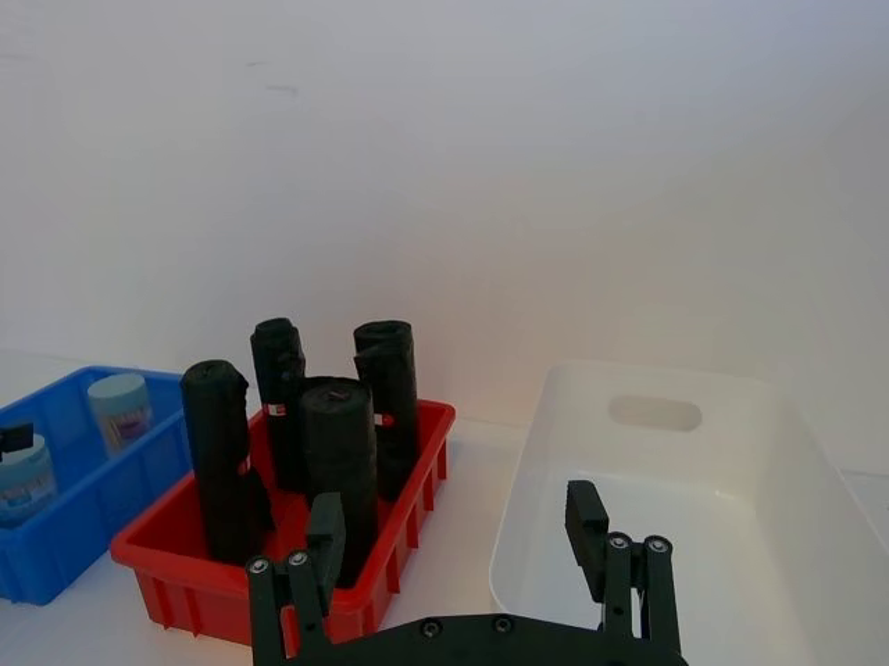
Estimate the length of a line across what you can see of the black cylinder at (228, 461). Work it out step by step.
Physical span ≈ 3.8 cm
Opposite edges: (193, 468), (249, 458)
Apparent span = sqrt((249 - 193)^2 + (468 - 458)^2) = 57 px
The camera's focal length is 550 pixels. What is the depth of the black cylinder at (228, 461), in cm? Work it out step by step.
Depth = focal length * physical span / apparent span = 550 * 3.8 / 57 = 36.7 cm
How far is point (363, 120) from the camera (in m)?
0.534
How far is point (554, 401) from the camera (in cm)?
49.4
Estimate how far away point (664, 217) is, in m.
0.487
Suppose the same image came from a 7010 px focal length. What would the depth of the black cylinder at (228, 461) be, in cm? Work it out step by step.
Depth = focal length * physical span / apparent span = 7010 * 3.8 / 57 = 467.3 cm
